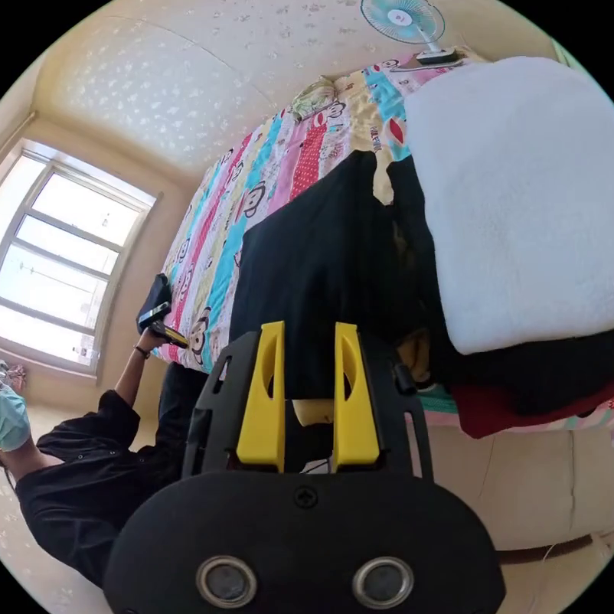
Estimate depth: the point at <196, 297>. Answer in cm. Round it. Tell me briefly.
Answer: Approximately 79 cm.
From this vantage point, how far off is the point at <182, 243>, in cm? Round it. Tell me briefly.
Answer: It's 128 cm away.
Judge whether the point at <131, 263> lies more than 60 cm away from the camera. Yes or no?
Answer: Yes
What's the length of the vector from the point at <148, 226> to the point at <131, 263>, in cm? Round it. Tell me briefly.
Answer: roughly 39 cm
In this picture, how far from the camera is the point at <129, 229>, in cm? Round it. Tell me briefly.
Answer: 166 cm.
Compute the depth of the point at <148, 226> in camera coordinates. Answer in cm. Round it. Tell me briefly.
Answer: The depth is 164 cm.
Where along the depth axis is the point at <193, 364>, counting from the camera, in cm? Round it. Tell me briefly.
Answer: Roughly 67 cm.
